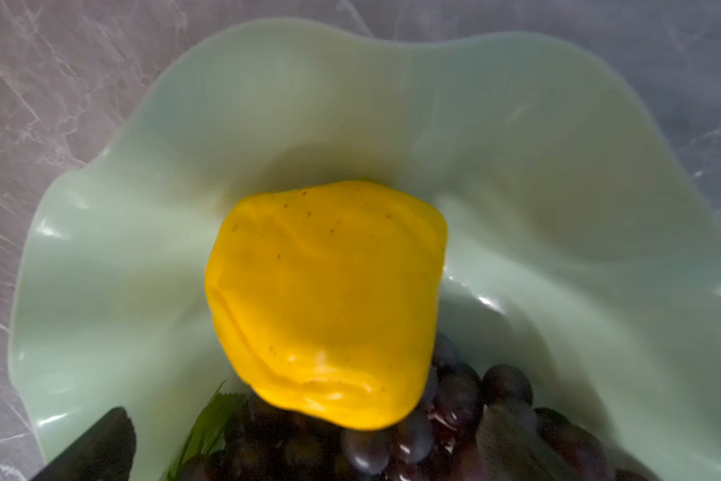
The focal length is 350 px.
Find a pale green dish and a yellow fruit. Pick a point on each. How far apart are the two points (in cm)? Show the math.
Pale green dish: pixel (601, 286), depth ≈ 10.6 cm
Yellow fruit: pixel (324, 267), depth ≈ 8.7 cm
Gap in the image plane ≈ 8.5 cm
Depth gap = 10.6 - 8.7 = 1.9 cm
Distance = sqrt(gap in the image plane^2 + depth gap^2) = sqrt(8.5^2 + 1.9^2) = 8.7 cm
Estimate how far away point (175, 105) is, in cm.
8.8
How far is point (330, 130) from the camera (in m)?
0.098
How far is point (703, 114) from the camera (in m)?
0.124
